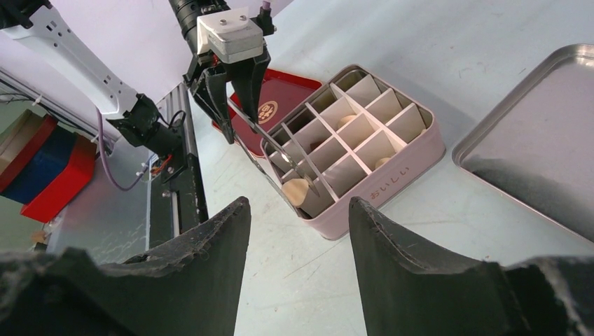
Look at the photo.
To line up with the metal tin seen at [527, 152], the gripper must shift right.
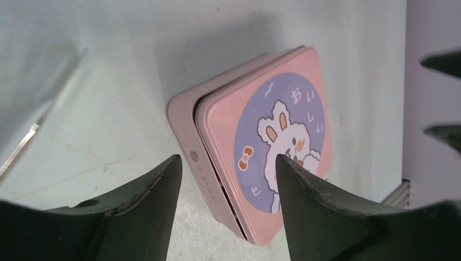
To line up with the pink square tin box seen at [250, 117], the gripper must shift right.
